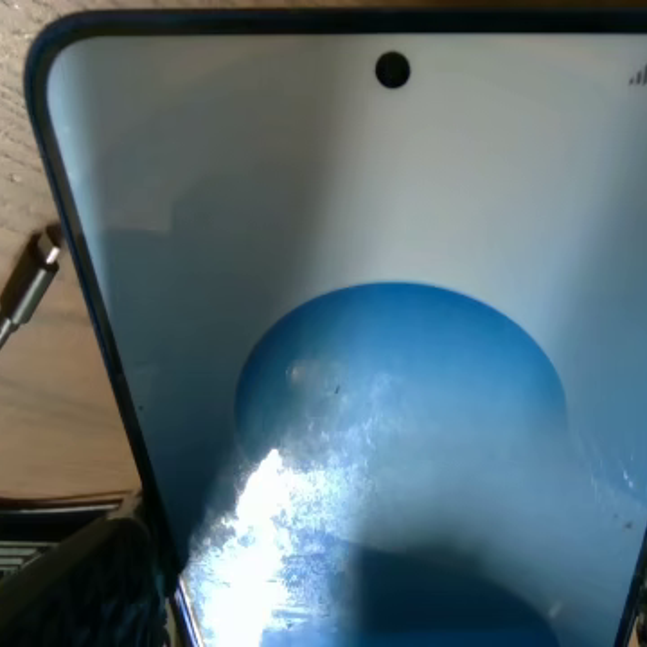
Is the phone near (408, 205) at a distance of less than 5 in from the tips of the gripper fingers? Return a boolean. True
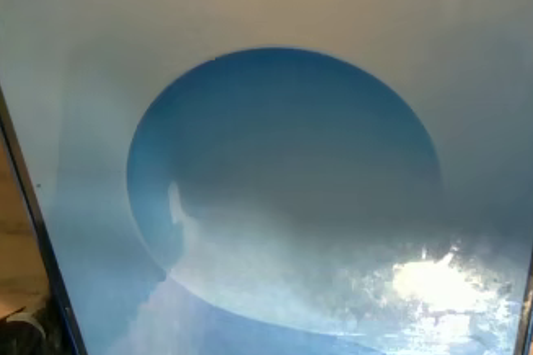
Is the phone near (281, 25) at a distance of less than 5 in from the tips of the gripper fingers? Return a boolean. True
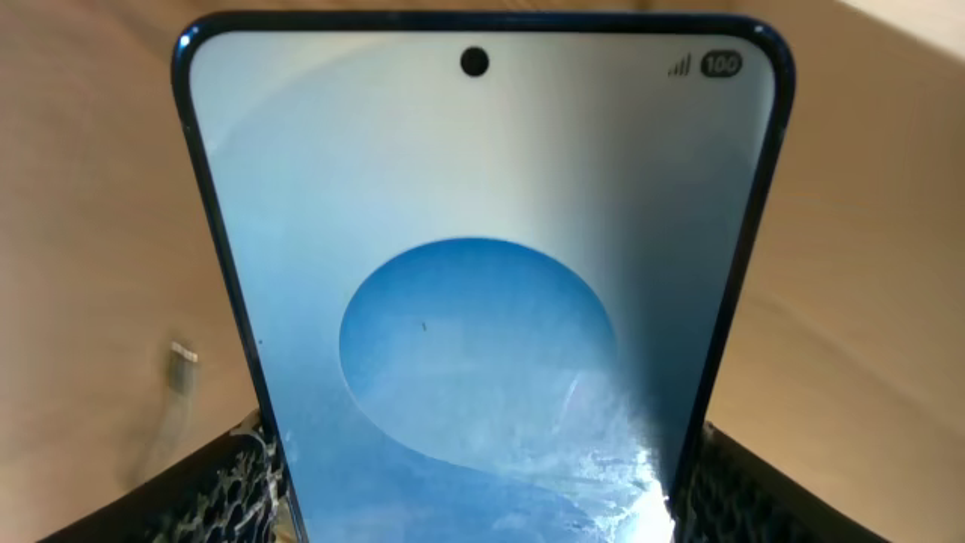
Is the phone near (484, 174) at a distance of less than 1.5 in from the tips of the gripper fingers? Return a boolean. False
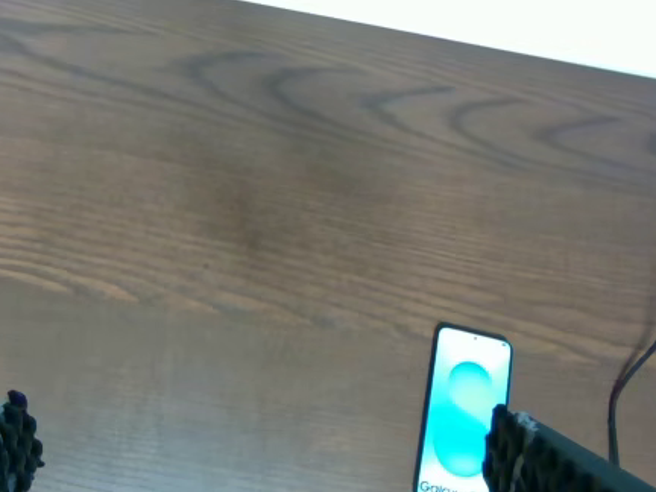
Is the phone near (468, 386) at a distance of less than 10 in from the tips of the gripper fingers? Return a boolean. False
